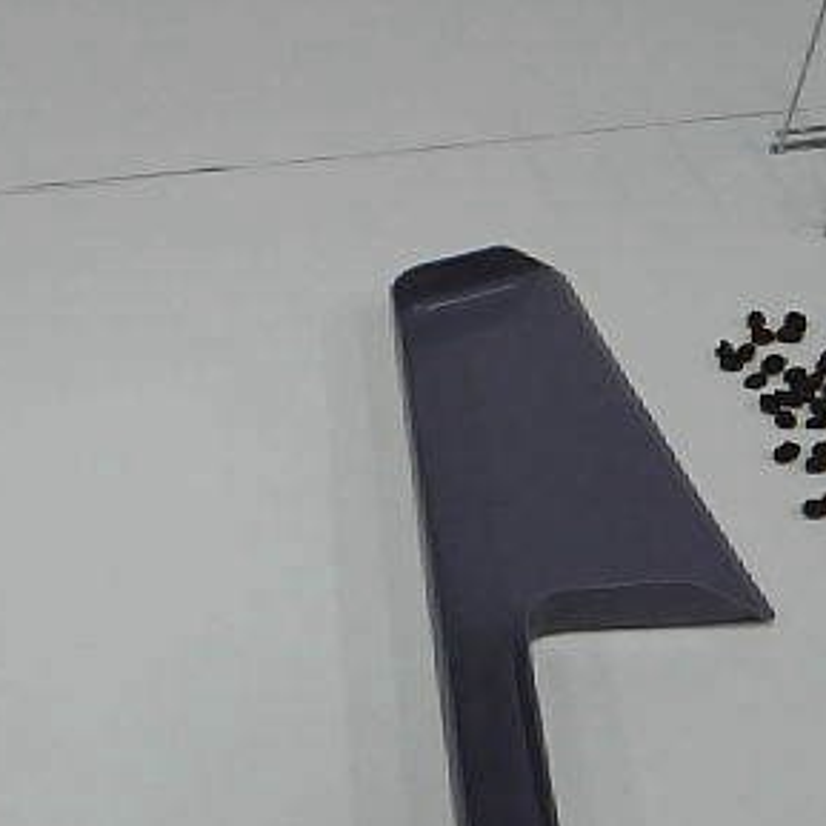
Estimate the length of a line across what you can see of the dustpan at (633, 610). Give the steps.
True size ~ 10.7 cm
Endpoints: (435, 635), (761, 595)
Apparent size = sqrt((761 - 435)**2 + (635 - 595)**2) = 328 px
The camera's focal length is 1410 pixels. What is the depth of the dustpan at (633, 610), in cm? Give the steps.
Depth = focal length * true size / apparent size = 1410 * 10.7 / 328 = 46.0 cm
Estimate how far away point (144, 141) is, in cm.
65.1
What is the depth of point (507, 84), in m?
0.670
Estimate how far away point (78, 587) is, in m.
0.474
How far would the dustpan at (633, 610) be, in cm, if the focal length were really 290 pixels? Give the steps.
Depth = focal length * true size / apparent size = 290 * 10.7 / 328 = 9.5 cm
